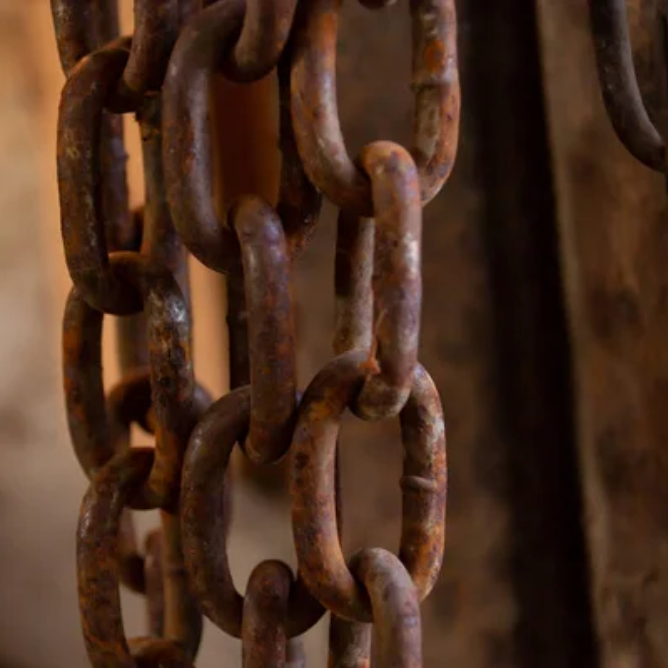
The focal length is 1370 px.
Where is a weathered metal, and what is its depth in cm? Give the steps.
Position in the image: (321, 488)
Edges: (358, 618), (361, 351)
Span in pixels = sqrt((361 - 358)^2 + (618 - 351)^2) = 267 px
Actual span ≈ 4.7 cm
Depth = focal length * actual span / span in pixels = 1370 * 4.7 / 267 = 24.1 cm
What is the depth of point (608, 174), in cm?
37.8
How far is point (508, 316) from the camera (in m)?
0.397
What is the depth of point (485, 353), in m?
0.394
